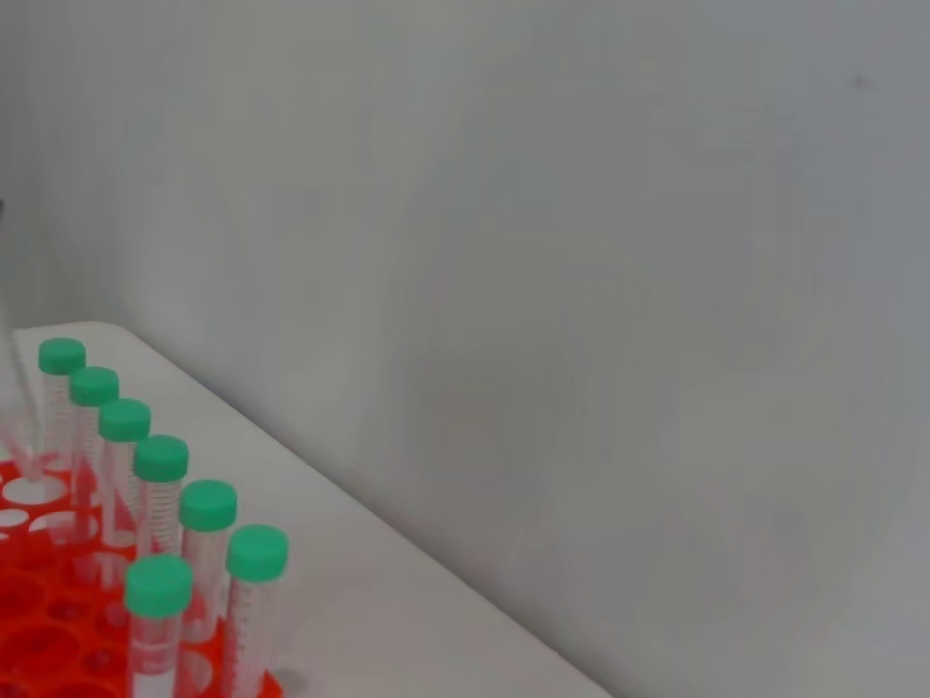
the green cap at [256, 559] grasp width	1.8cm
